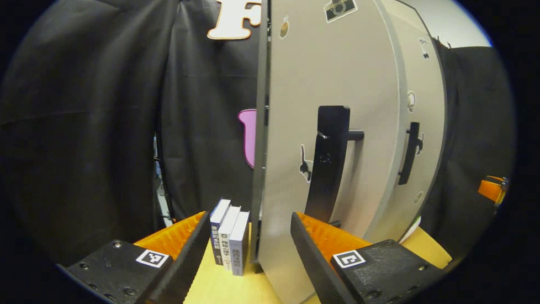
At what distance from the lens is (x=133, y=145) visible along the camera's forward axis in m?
0.456

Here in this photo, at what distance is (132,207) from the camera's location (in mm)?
444

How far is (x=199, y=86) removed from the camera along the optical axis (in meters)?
0.624

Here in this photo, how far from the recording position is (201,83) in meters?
0.622

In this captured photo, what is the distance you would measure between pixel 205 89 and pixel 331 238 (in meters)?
0.705

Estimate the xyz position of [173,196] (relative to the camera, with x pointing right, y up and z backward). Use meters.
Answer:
(-0.436, -0.243, -0.700)

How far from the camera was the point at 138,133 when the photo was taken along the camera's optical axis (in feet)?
1.547

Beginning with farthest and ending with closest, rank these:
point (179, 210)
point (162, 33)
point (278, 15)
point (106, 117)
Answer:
point (179, 210), point (162, 33), point (106, 117), point (278, 15)

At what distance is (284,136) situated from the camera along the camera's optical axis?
27.9 centimetres

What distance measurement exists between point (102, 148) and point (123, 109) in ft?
0.504

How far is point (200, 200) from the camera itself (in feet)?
2.513

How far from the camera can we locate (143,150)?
20.13 inches

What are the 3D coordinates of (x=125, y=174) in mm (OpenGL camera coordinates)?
(-455, -97, -418)

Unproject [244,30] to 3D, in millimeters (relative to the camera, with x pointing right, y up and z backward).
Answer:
(-89, 542, -538)

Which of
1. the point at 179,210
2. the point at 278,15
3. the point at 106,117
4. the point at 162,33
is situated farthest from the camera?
the point at 179,210

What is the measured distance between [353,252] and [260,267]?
598mm

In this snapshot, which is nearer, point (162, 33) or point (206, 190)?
point (162, 33)

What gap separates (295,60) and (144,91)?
529 mm

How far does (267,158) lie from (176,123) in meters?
0.481

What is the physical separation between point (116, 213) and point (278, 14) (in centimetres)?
73.5

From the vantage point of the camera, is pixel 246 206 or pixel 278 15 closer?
pixel 278 15

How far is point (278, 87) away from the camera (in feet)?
0.922

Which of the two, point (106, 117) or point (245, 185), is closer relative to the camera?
point (106, 117)
